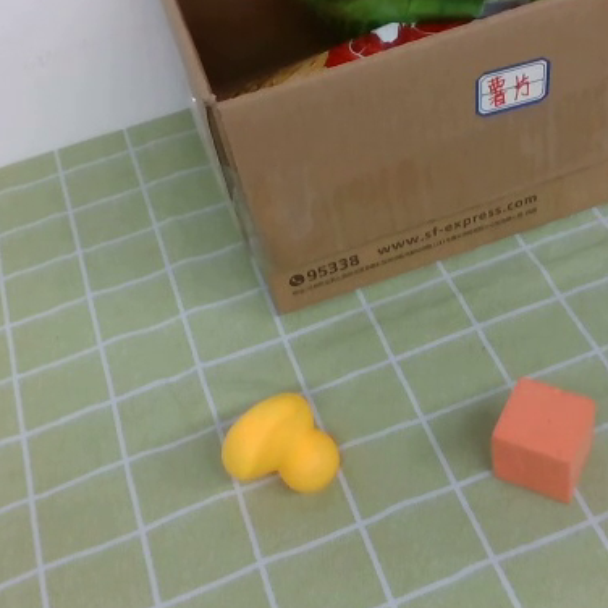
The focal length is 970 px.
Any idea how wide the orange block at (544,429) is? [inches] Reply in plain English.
1.7 inches, roughly.
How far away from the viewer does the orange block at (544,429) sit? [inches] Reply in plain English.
Close to 17.4 inches.
